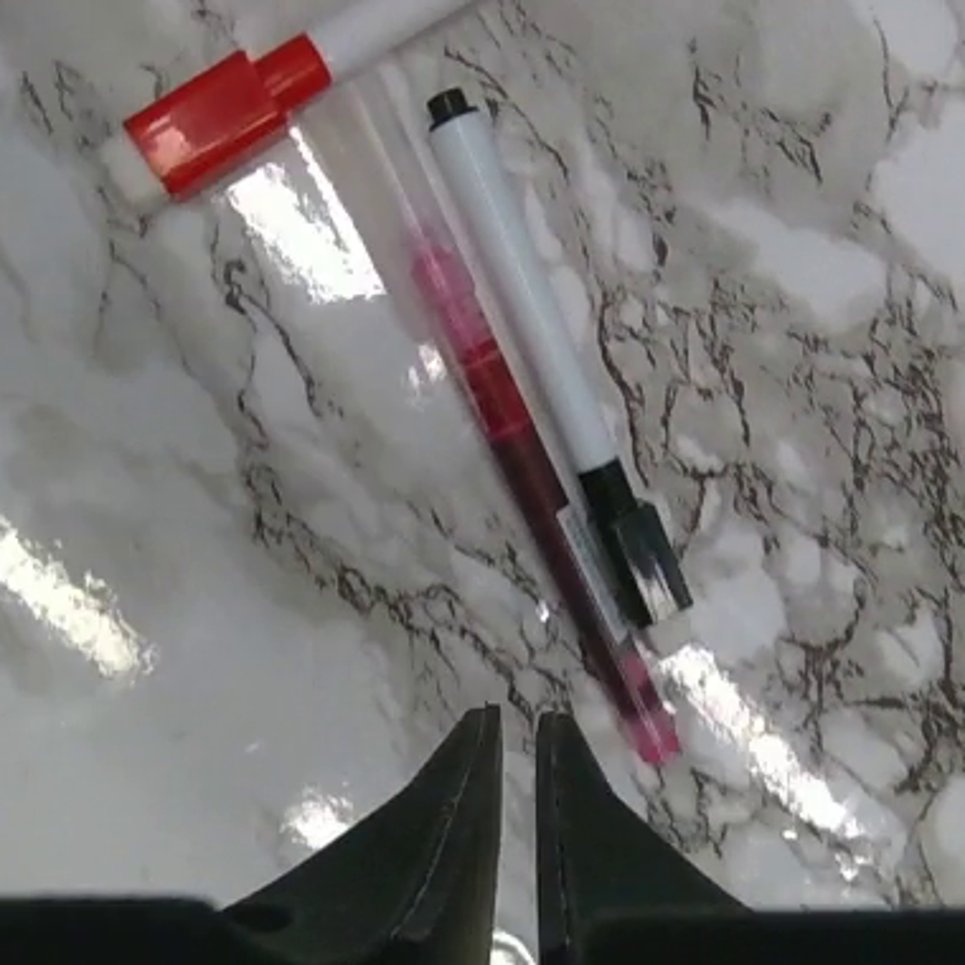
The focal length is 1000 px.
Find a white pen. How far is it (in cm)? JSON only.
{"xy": [648, 580], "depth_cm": 19.5}
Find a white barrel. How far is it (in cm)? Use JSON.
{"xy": [463, 140], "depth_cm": 17.5}
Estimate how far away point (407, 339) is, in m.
0.187
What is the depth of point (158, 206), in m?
0.173
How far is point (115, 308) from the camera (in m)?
0.175
